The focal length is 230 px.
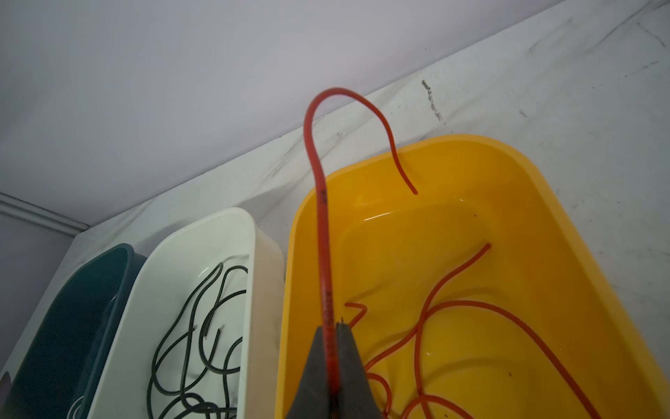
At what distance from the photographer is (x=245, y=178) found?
0.367 m

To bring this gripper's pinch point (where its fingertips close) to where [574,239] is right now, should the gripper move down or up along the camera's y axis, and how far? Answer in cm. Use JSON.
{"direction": "up", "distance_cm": 3.4}

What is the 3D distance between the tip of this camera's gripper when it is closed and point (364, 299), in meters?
0.111

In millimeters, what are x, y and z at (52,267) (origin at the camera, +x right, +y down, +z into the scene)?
(-652, 143, 549)

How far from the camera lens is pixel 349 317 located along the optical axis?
0.197 meters

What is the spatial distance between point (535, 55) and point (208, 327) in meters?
0.438

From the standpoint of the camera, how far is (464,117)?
0.797 ft

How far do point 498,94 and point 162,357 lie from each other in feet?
1.396

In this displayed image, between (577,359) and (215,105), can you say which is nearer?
(577,359)

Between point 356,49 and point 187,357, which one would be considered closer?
point 187,357

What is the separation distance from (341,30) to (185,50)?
0.651 ft

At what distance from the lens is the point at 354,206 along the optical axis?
0.710 ft

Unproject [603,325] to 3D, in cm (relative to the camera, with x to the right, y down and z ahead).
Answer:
(11.4, 4.8, 9.8)

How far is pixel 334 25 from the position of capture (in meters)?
0.286

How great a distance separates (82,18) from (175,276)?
0.296m

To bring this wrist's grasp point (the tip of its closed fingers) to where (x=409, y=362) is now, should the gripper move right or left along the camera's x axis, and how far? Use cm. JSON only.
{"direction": "right", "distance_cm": 5.6}

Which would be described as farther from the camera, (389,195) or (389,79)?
(389,79)

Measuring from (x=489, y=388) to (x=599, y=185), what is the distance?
154mm

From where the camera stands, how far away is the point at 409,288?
0.616 feet

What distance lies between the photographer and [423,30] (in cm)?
29.4

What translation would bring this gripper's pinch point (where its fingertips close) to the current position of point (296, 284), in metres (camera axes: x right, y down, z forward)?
(-0.024, 0.005, 0.075)

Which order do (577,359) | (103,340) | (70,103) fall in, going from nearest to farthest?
(577,359) → (103,340) → (70,103)

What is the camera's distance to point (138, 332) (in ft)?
0.777

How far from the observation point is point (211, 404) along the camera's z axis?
20.4 centimetres

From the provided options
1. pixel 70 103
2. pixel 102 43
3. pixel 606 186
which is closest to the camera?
pixel 606 186

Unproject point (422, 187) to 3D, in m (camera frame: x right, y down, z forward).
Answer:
(0.078, -0.012, 0.200)

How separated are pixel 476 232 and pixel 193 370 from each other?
0.298 m
